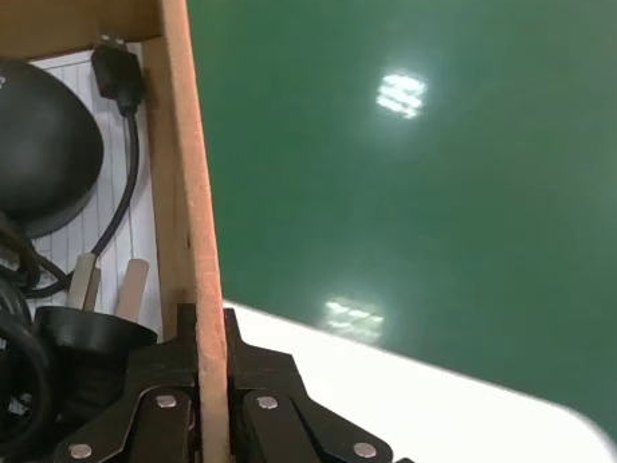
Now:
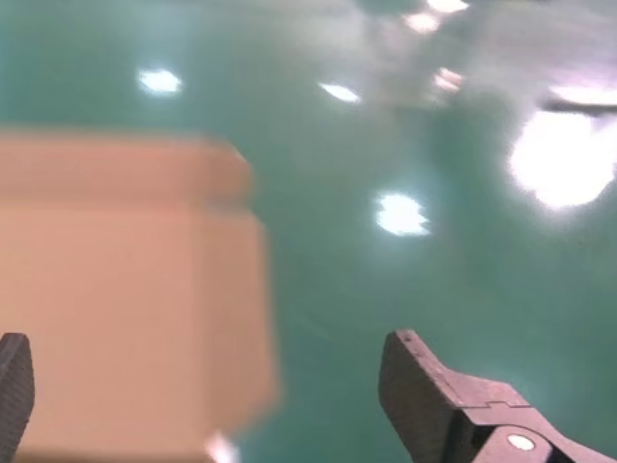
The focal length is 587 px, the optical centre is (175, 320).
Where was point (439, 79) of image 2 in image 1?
out of view
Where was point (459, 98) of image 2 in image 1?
out of view
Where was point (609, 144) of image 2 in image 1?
out of view
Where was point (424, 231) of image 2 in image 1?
out of view
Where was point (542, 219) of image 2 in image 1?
out of view
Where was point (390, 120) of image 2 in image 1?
out of view
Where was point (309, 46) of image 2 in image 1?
out of view
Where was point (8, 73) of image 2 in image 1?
out of view
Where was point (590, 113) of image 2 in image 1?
out of view
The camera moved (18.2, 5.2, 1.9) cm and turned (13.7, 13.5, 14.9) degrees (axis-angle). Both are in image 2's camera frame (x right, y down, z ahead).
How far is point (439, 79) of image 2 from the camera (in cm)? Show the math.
Same point in image 1: out of view, so can't triangulate
Estimated depth ≈ 68.4 cm
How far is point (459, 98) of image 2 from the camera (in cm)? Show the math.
Same point in image 1: out of view, so can't triangulate
Estimated depth ≈ 66.7 cm
